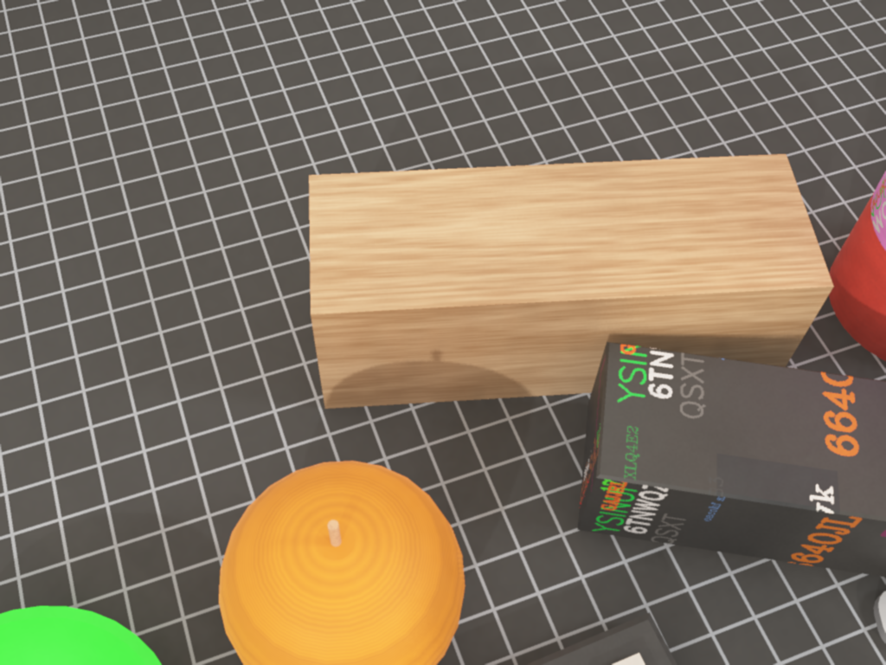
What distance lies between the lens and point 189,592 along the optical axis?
28.8cm

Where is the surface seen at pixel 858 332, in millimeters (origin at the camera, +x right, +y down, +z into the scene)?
(140, 0, 338)

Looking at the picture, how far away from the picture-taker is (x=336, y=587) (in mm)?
232

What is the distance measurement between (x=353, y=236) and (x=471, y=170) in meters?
0.044

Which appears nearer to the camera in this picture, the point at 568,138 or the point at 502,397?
the point at 502,397

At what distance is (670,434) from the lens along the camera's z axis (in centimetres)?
27.7

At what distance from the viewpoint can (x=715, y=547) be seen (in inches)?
11.65

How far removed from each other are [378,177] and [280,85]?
11.9 centimetres

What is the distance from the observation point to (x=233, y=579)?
24.2cm

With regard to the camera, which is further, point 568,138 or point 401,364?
point 568,138

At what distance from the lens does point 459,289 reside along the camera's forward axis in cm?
28.2

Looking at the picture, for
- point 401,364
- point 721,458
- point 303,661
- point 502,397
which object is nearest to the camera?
point 303,661

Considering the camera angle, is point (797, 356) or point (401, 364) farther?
point (797, 356)

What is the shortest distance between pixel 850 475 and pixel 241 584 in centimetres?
16.3

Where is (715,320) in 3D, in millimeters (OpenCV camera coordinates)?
(81, -3, 297)

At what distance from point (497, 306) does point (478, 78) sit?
0.158 meters

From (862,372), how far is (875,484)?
2.90 inches

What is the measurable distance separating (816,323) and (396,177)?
0.506 feet

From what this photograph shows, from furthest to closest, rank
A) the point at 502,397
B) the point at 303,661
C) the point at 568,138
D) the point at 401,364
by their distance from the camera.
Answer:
the point at 568,138, the point at 502,397, the point at 401,364, the point at 303,661

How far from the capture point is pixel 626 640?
0.885 ft

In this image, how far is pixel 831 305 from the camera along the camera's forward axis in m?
0.349

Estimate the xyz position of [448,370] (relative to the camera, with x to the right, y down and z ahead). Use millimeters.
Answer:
(2, 12, 308)

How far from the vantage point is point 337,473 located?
0.828 ft
